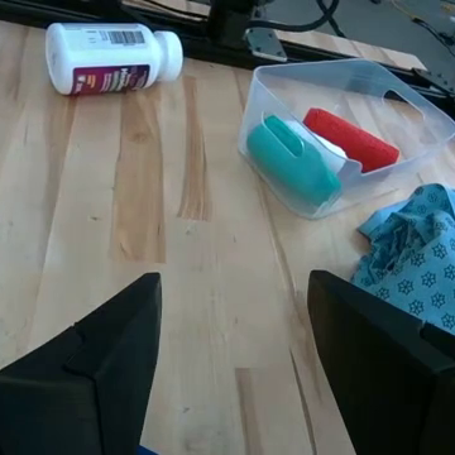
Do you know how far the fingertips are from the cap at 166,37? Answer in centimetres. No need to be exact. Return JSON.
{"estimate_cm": 40}

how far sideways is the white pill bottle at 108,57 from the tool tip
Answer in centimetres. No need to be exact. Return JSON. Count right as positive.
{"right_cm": -11}

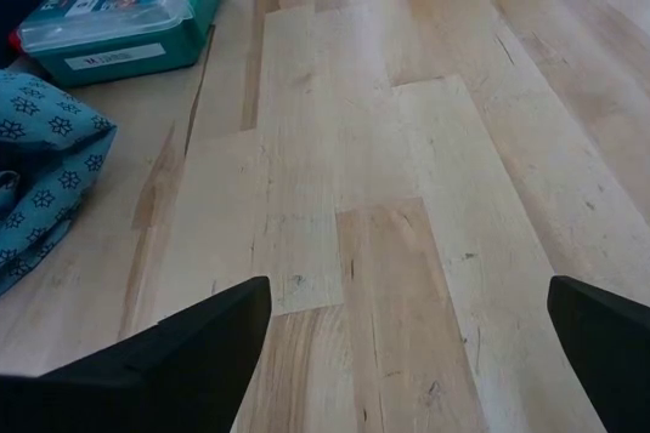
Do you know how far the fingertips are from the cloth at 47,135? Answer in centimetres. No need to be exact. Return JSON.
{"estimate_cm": 20}

